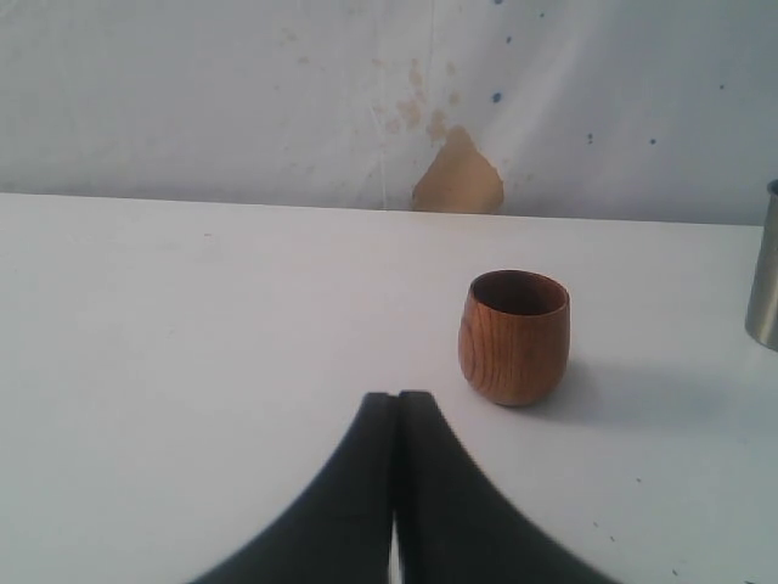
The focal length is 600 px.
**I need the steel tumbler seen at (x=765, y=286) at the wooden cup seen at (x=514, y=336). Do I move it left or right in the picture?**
left

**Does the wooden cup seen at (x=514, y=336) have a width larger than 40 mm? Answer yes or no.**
yes

